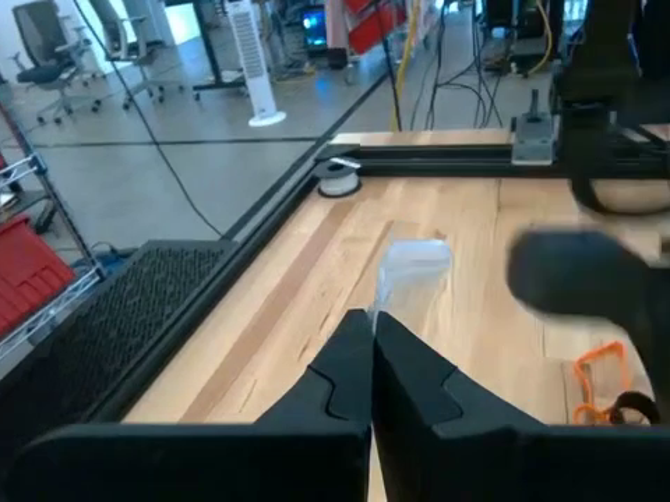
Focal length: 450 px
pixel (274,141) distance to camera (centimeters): 319.5
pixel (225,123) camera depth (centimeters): 374.6
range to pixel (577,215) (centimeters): 52.1
